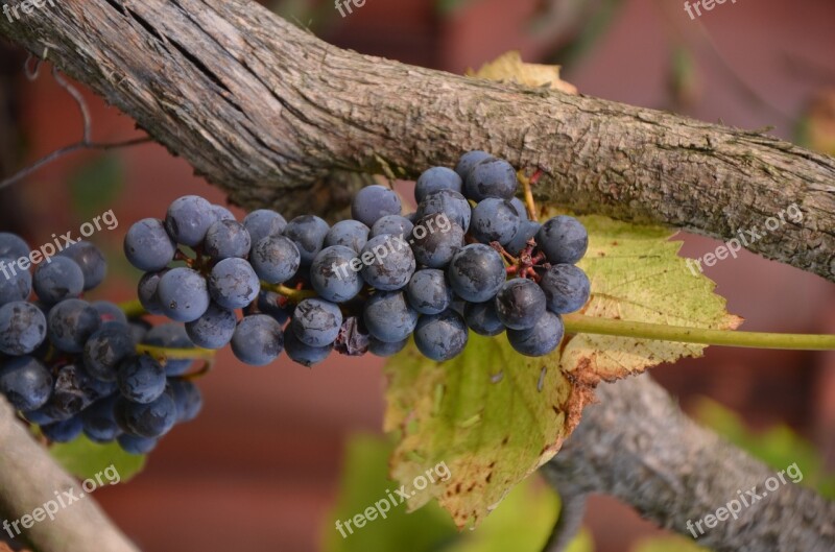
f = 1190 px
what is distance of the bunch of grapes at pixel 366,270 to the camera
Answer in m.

0.312

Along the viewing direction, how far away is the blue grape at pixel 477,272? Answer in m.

0.309

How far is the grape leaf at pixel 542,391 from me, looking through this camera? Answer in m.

0.356

